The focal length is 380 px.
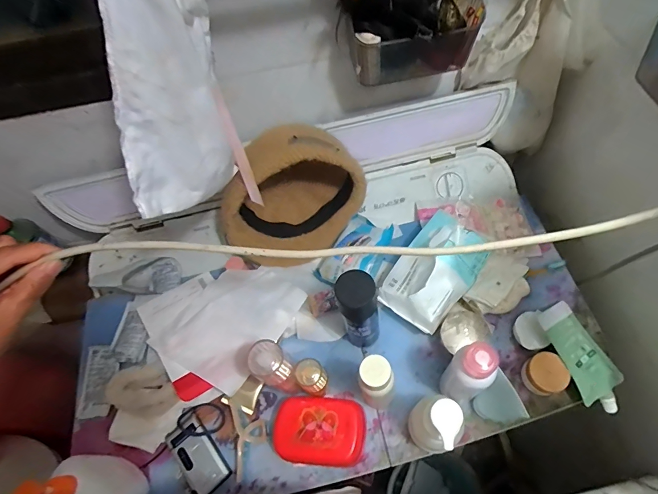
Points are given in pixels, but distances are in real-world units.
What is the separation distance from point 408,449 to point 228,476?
0.847 feet

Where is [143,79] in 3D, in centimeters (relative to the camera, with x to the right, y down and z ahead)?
(-15.6, -14.3, 34.2)

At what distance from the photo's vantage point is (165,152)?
393 mm

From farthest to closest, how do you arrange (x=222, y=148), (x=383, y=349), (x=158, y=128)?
(x=383, y=349), (x=222, y=148), (x=158, y=128)

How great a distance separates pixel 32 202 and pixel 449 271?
0.728 metres

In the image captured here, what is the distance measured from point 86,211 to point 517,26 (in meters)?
0.759

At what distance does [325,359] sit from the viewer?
631 millimetres

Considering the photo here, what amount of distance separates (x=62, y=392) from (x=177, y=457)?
2.659 ft

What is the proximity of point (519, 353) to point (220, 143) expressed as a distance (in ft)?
1.713

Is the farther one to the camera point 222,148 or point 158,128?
point 222,148

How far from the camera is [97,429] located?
0.621 m

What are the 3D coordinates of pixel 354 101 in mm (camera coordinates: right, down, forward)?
(46, -246, 647)

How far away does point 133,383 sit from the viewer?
0.617 meters

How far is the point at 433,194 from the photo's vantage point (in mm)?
732

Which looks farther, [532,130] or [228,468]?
[532,130]

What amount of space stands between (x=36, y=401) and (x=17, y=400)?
0.043 metres

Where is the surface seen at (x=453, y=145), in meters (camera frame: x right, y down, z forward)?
(0.237, -0.192, 0.708)

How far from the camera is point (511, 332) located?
0.594 metres

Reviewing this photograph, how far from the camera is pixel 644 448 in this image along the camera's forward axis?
64.0 centimetres

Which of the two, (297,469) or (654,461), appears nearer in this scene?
(297,469)

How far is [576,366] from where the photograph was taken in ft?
1.716

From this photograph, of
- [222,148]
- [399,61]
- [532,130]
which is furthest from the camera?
[532,130]

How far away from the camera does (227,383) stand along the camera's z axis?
54.9 centimetres
